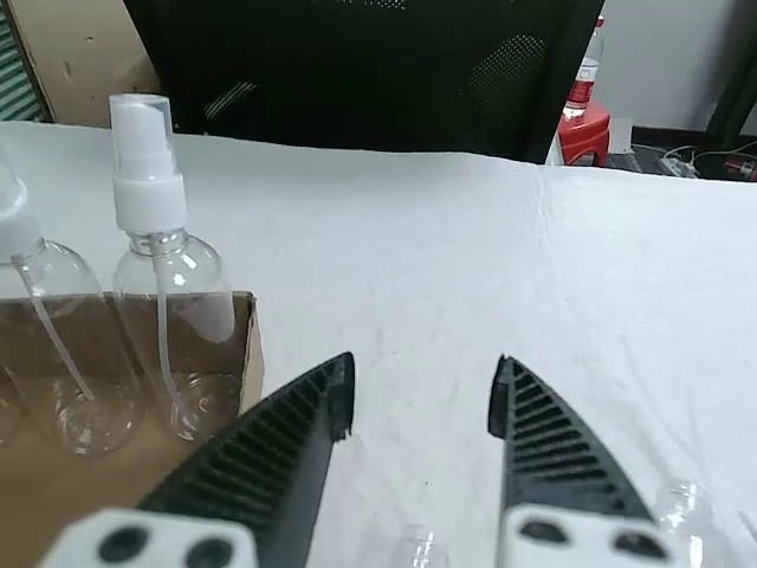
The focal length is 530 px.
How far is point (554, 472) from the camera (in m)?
0.089
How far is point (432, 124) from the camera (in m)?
0.567
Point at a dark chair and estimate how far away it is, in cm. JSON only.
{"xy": [380, 59], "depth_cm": 51.7}
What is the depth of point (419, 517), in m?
0.220
